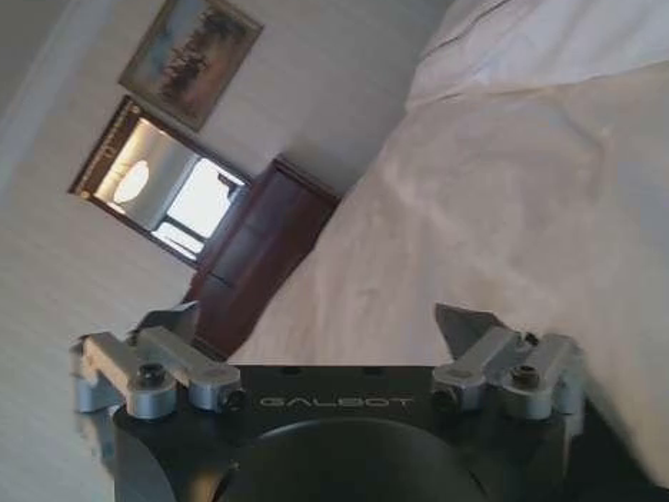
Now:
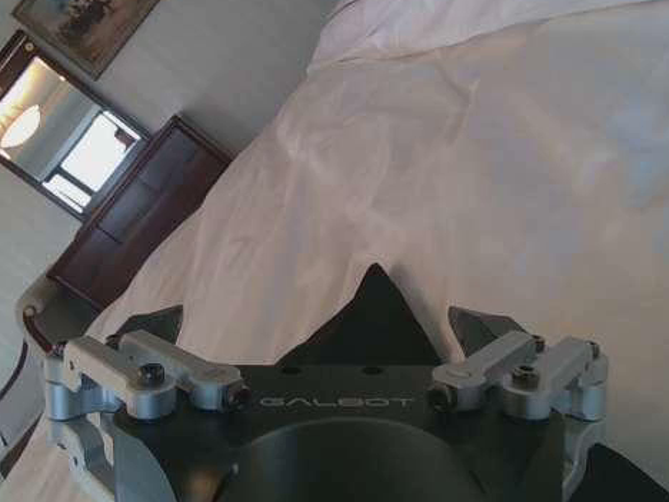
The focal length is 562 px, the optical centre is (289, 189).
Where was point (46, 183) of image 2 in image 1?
[155, 232]
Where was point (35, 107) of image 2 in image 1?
[142, 163]
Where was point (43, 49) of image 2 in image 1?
[148, 110]
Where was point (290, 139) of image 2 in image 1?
[403, 184]
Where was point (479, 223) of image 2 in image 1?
[641, 289]
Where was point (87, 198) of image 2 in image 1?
[200, 245]
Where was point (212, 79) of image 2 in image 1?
[306, 119]
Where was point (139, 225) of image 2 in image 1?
[249, 268]
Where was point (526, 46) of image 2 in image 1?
[661, 88]
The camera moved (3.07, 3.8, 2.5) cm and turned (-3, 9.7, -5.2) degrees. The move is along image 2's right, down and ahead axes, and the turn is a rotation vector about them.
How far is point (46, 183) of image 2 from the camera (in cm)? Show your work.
Same point in image 1: (155, 232)
Lens distortion: small
Without the rotation = (155, 232) rotated by (3, -9.7, 5.2) degrees = (47, 187)
Disparity in y = 187 - 183 = 4 px, too small to triangulate
Depth by eye ≈ 338.2 cm
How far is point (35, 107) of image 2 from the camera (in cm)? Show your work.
Same point in image 1: (142, 163)
Lens distortion: small
Without the rotation = (142, 163) rotated by (3, -9.7, 5.2) degrees = (38, 112)
Disparity in y = 112 - 107 = 5 px, too small to triangulate
Depth by eye ≈ 331.0 cm
